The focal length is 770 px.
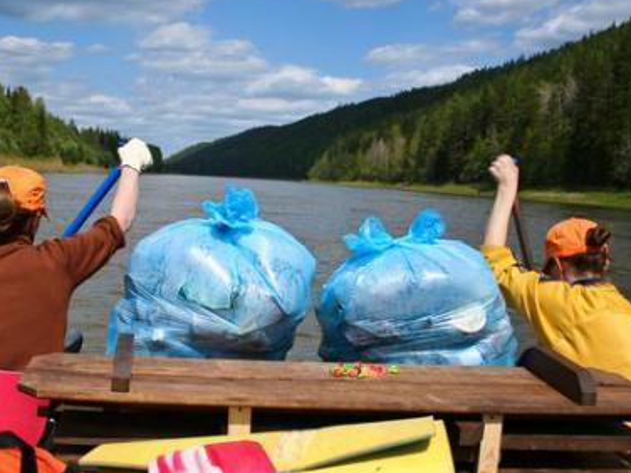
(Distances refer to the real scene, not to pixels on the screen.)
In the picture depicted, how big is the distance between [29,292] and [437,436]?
1578 mm

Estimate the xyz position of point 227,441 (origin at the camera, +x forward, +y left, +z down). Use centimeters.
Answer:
(269, 31, 72)

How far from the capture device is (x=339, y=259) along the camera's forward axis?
52.8 ft

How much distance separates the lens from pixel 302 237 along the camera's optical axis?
21174mm

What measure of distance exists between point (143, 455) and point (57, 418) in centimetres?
59

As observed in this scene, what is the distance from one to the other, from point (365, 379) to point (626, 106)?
239 ft

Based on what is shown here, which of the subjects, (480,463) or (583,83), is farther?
(583,83)

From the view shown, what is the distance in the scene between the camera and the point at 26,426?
2.93 metres

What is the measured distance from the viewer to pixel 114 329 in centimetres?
398

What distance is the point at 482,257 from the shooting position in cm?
395

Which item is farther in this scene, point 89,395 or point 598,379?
point 598,379

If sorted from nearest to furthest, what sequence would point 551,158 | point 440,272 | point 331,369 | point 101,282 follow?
point 331,369 → point 440,272 → point 101,282 → point 551,158

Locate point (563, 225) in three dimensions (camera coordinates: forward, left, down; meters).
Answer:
(3.80, -1.19, -0.05)

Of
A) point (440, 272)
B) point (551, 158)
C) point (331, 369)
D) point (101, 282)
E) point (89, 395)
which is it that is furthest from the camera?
point (551, 158)

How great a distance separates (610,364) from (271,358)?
159 centimetres

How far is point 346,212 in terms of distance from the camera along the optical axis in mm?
36232

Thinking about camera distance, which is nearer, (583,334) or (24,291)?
(24,291)

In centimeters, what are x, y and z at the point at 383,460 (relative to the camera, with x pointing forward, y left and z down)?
(265, -23, 76)

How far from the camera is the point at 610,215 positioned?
4138 centimetres

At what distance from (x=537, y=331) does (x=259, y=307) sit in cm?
134

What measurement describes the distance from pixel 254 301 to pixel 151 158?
94 cm

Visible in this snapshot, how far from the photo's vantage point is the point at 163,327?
370 cm

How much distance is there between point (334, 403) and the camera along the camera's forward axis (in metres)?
2.69
